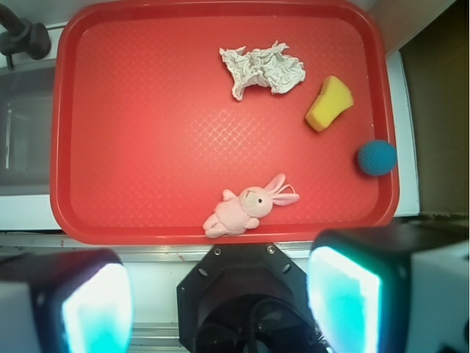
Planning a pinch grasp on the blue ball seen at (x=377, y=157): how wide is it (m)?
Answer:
0.039
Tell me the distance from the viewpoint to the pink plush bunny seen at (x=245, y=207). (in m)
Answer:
0.249
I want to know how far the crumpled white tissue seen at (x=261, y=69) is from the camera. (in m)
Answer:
0.261
